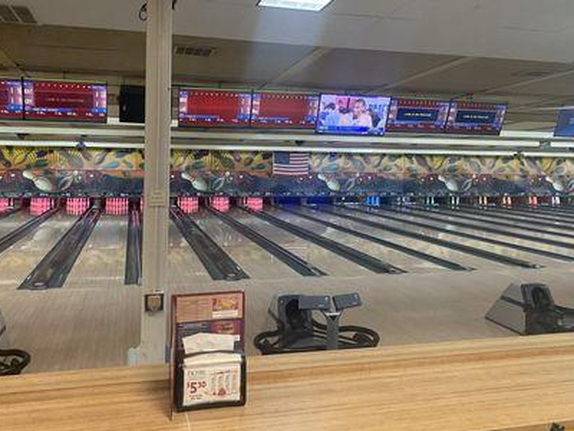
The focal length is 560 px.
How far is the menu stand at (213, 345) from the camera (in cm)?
151.0
